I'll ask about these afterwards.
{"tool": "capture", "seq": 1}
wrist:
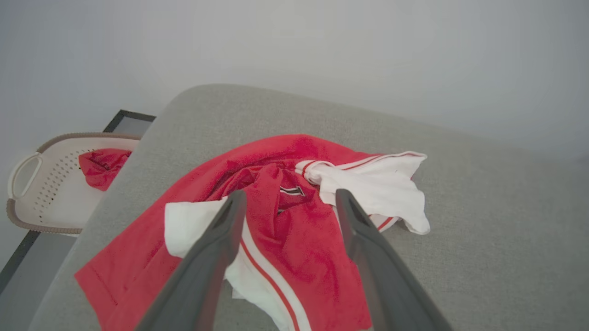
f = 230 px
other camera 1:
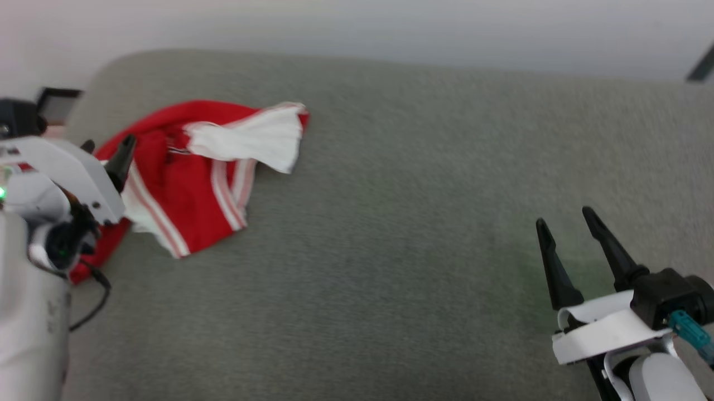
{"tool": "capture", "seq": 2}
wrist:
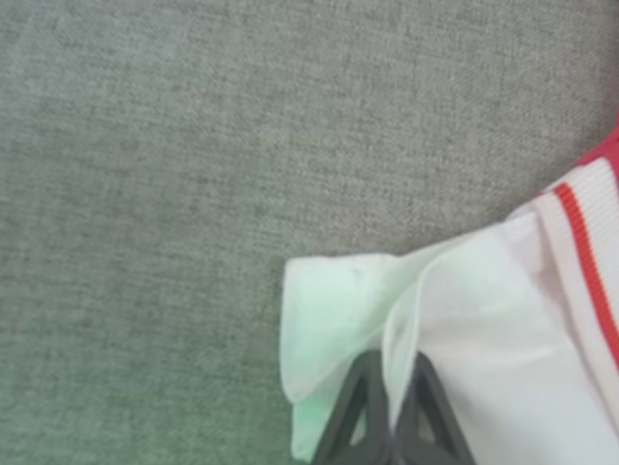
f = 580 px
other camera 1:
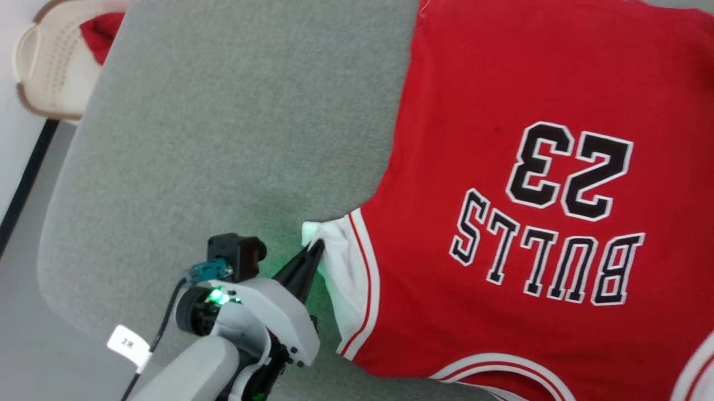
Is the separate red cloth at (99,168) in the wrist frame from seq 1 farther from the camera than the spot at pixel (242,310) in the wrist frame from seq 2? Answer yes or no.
Yes
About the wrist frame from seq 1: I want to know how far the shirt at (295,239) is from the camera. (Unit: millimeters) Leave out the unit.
202
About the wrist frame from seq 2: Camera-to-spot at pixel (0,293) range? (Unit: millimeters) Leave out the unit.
106
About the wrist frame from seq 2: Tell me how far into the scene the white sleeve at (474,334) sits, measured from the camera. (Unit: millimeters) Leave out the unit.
103
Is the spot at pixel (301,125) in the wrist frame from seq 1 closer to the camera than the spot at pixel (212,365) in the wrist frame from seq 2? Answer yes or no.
No
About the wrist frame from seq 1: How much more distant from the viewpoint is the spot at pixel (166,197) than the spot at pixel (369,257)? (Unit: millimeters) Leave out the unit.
180
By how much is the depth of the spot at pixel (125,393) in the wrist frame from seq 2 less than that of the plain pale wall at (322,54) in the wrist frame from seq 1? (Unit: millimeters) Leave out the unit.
351
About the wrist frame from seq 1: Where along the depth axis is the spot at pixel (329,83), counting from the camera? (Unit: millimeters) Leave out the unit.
503
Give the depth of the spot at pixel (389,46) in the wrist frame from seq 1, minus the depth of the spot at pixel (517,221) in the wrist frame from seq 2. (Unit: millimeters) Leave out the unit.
310
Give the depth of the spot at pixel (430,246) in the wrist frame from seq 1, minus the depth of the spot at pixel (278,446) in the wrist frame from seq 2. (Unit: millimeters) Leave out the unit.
145
